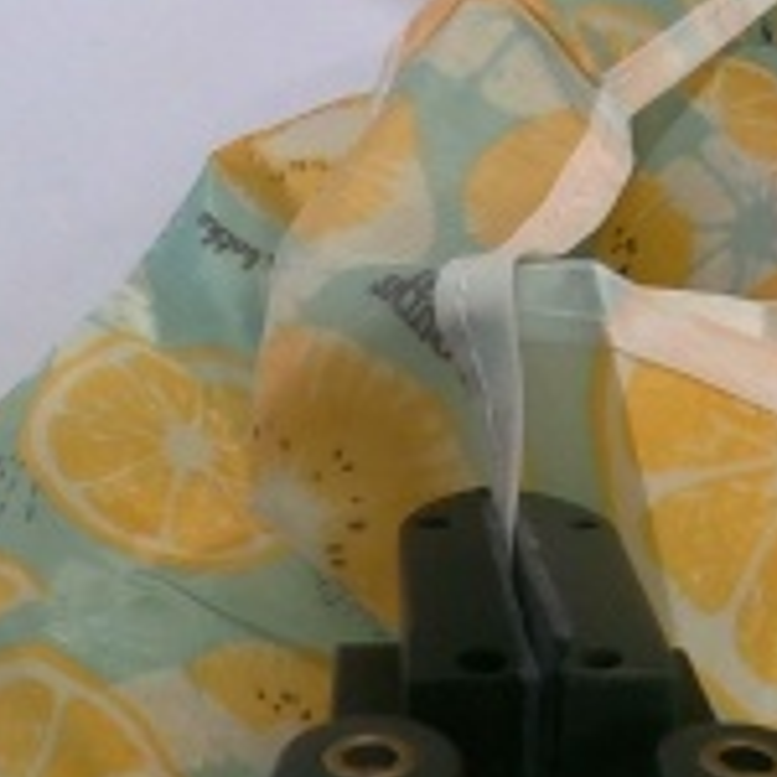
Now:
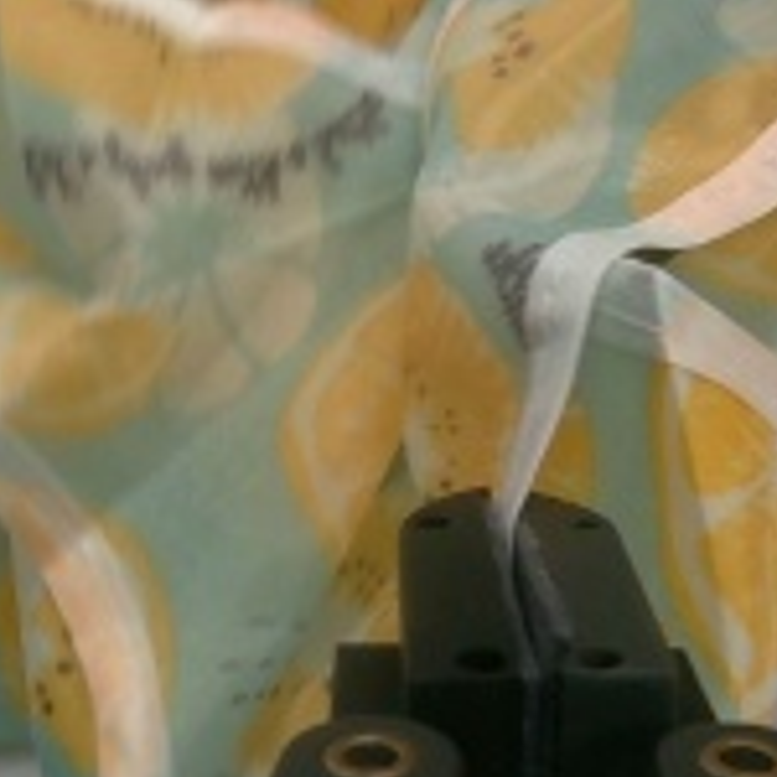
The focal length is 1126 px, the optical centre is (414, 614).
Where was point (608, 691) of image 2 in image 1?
on the gripper
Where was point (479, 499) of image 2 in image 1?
on the gripper
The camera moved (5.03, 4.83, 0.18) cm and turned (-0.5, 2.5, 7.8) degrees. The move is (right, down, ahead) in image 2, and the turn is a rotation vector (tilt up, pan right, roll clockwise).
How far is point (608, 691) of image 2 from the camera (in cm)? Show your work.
Match in image 1: it moves with the camera, so can't triangulate
Estimated depth: about 8.4 cm
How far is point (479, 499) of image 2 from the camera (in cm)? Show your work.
Match in image 1: it moves with the camera, so can't triangulate
Estimated depth: about 12.6 cm
